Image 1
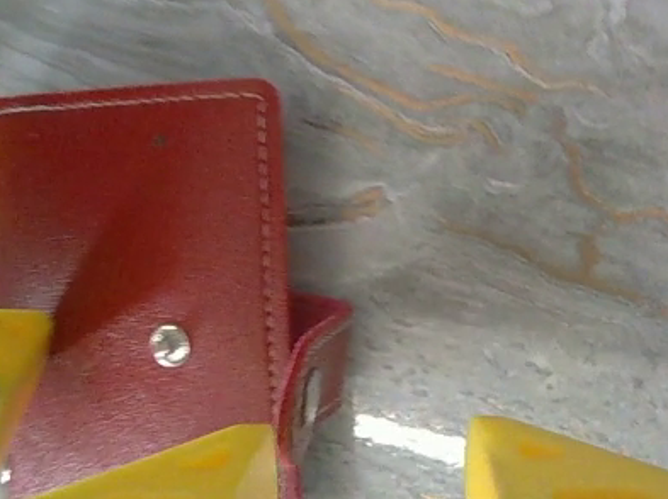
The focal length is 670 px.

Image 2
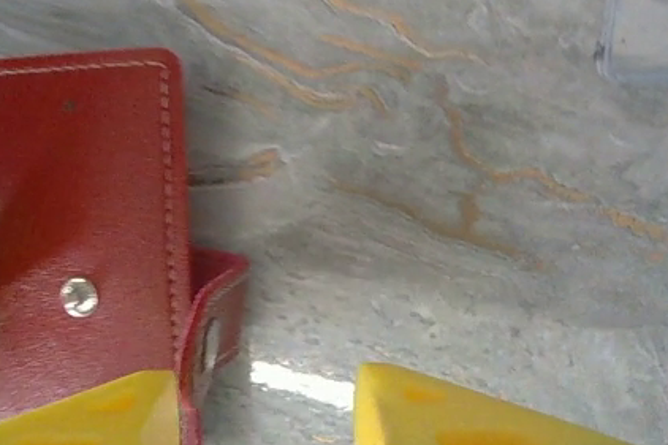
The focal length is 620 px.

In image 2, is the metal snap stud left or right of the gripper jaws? left
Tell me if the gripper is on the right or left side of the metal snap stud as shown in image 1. right
